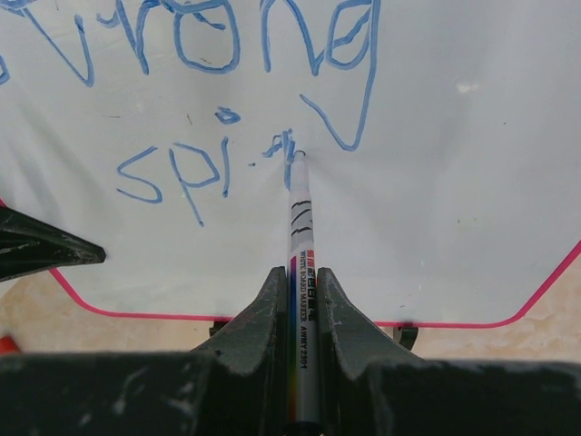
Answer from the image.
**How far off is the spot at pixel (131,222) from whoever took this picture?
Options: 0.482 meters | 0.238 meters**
0.238 meters

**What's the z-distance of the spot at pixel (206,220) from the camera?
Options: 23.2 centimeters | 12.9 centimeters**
23.2 centimeters

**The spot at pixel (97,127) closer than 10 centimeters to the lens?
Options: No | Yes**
No

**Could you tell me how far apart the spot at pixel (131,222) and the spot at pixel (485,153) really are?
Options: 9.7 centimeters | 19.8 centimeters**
19.8 centimeters

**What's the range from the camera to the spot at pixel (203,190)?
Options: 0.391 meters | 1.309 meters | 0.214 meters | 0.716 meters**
0.214 meters

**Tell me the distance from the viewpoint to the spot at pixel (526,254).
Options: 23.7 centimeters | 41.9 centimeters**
23.7 centimeters

